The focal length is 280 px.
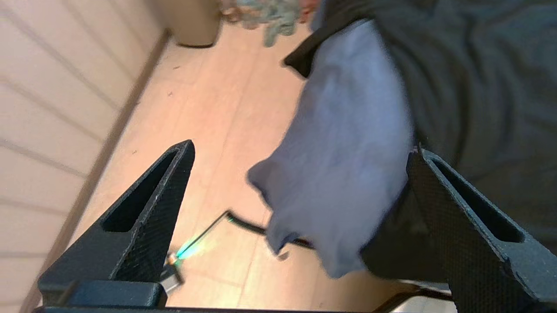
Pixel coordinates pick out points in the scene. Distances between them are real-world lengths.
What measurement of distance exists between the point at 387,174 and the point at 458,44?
196 millimetres

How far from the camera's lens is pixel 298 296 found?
805mm

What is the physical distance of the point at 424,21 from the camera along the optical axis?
36.7 cm

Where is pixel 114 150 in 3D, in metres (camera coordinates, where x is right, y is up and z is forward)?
(-0.591, 0.037, 1.003)

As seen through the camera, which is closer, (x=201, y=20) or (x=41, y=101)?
(x=41, y=101)

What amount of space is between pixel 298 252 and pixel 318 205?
21.69 inches

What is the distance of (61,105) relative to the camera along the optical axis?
2.607 ft

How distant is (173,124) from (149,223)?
1011 mm

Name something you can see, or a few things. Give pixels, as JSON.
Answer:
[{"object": "cable", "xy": [244, 222]}]

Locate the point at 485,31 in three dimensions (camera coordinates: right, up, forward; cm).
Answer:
(26.3, 16.6, 35.9)

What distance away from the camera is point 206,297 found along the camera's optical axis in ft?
2.684

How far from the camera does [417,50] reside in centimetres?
34.9

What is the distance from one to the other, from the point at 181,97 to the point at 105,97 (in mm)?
245

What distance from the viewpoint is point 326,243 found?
384mm

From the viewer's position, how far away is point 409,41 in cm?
35.6

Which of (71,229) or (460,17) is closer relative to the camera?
(460,17)

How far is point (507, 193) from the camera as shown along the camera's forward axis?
29.5 cm

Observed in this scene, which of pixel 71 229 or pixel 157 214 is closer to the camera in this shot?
pixel 157 214
